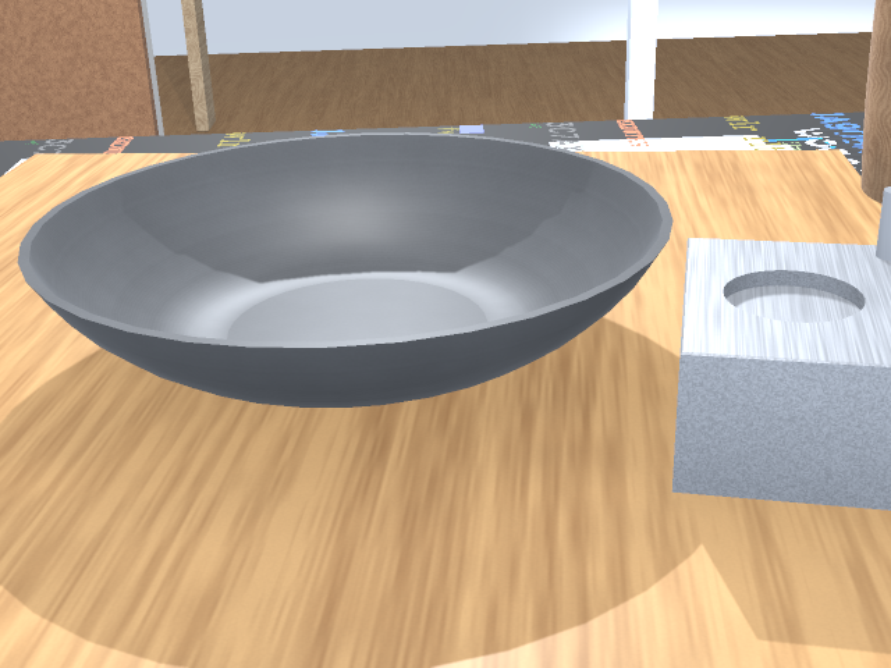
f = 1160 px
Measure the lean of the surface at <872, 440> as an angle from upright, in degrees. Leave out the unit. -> 0
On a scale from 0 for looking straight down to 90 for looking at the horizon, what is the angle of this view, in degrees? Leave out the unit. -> 66
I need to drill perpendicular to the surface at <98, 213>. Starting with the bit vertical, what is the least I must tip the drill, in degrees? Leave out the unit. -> 60
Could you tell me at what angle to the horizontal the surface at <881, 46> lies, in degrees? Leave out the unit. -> 90
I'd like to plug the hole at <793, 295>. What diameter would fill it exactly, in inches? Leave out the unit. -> 1.3
